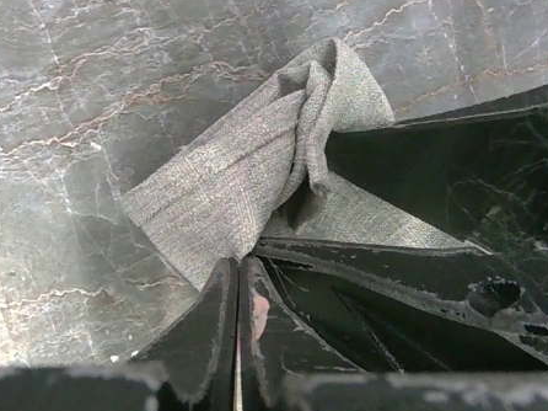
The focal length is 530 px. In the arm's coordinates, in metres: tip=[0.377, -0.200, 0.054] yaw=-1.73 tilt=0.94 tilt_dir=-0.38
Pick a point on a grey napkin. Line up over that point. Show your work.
Grey napkin: at (204, 203)
Spot straight below the gripper: (207, 259)
Gap right in the picture ≈ -0.009 m
Gap up in the picture ≈ 0.020 m
Picture right, in the arm's axes = (cos(yaw), sin(yaw)) = (cos(-1.73), sin(-1.73)) = (-0.159, -0.987)
Picture up, in the arm's axes = (-sin(yaw), cos(yaw)) = (0.987, -0.159)
Move = gap right * picture right + gap up * picture up = -0.009 * (-0.159, -0.987) + 0.020 * (0.987, -0.159) = (0.021, 0.006) m
New position = tip + move = (0.377, -0.200) + (0.021, 0.006) = (0.398, -0.194) m
Distance to move = sqrt(0.021^2 + 0.006^2) = 0.022 m
Lined up before moving (within 0.02 m)? 0.022 >= 0.02, so no
